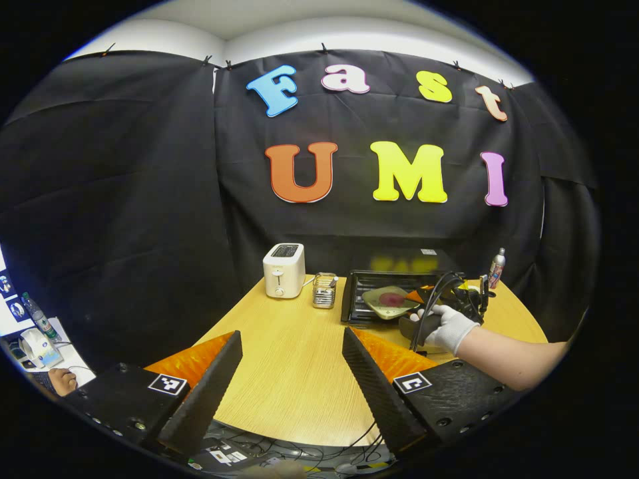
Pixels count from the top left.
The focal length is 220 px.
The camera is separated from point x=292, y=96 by 75 cm.
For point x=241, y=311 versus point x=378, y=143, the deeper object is point x=378, y=143.
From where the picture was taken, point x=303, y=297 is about 69 cm away.
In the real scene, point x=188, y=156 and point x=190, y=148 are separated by 4 cm, point to point.
